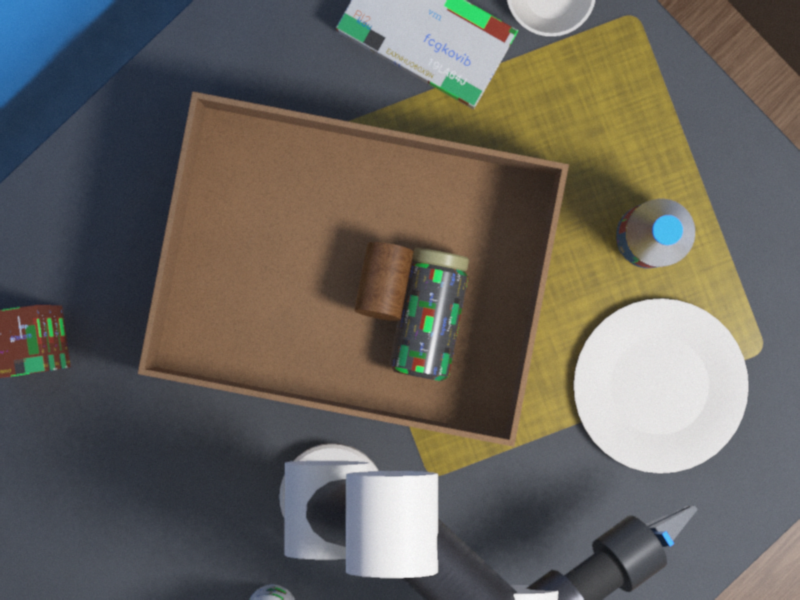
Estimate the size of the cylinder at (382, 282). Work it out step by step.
Real span ≈ 7.9 cm
Opposite edges: (376, 317), (390, 244)
Apparent span = √((390 - 376)² + (317 - 244)²) = 74 px
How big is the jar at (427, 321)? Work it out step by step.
Real span ≈ 13.4 cm
Opposite edges: (417, 376), (441, 252)
Apparent span = √((441 - 417)² + (376 - 252)²) = 126 px
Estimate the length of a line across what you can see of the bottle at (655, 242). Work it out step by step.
Real span ≈ 7.0 cm
Opposite edges: (655, 199), (655, 267)
Apparent span = 267 - 199 = 68 px
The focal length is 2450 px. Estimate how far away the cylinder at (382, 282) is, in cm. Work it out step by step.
Depth = focal length × real span / apparent span = 2450 × 7.9 / 74 = 261.6 cm
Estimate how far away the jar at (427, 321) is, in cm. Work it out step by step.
Depth = focal length × real span / apparent span = 2450 × 13.4 / 126 = 260.6 cm
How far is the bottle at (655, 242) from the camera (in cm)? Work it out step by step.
Depth = focal length × real span / apparent span = 2450 × 7.0 / 68 = 252.2 cm
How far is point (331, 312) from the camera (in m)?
2.671
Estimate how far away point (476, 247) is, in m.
2.672
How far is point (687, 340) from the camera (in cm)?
266.8
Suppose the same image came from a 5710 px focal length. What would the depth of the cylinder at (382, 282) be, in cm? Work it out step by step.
Depth = focal length × real span / apparent span = 5710 × 7.9 / 74 = 609.6 cm
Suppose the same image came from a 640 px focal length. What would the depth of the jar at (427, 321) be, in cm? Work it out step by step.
Depth = focal length × real span / apparent span = 640 × 13.4 / 126 = 68.1 cm
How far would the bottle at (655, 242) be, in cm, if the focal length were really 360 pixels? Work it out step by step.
Depth = focal length × real span / apparent span = 360 × 7.0 / 68 = 37.1 cm
